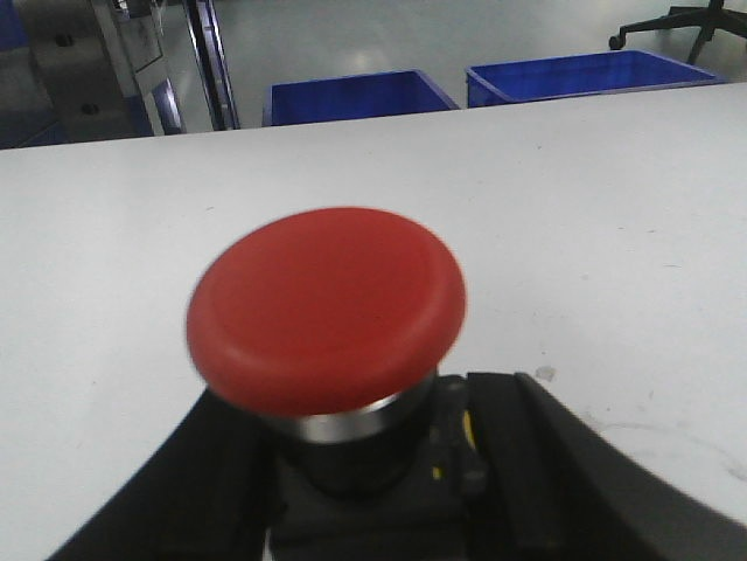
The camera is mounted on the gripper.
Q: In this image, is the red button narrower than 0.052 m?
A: Yes.
